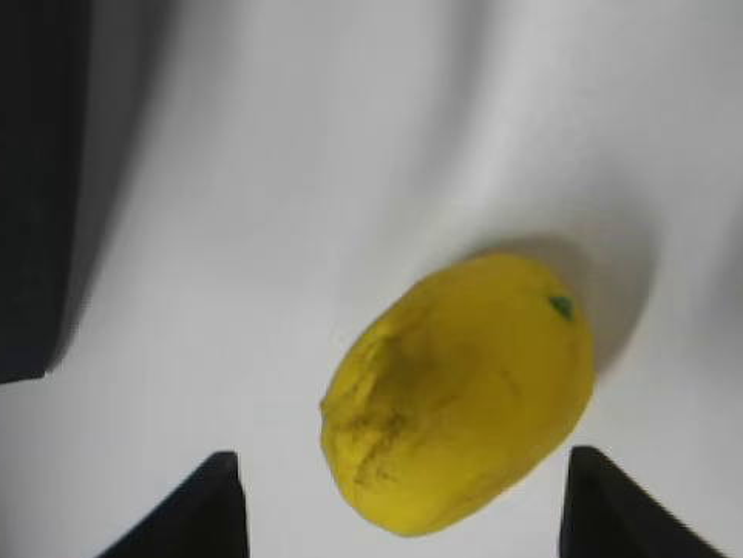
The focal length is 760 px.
**Please check if the yellow lemon seen at column 468, row 379's width goes beyond 86 mm. Write 1 for yes and 0 for no.**
0

**Length of the yellow lemon seen at column 468, row 379, in mm? Roughly is fine. Number only.**
62

**At what distance from the camera does the yellow lemon seen at column 468, row 379 appear, in mm? Roughly is fine. Number only.**
138

